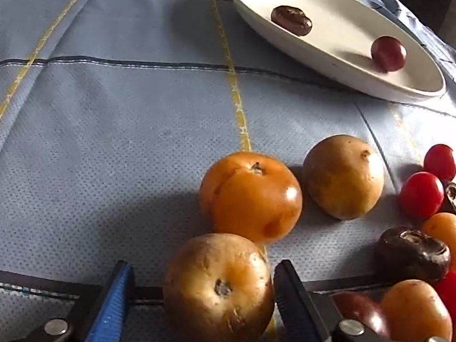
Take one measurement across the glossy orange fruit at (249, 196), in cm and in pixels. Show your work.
Physical size: about 4.4 cm
Endpoints: (201, 182), (301, 212)
Size in the image = sqrt((301 - 201)^2 + (212 - 182)^2) = 104 px
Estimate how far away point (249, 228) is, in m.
0.12
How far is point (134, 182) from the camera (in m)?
0.15
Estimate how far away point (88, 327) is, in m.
0.08
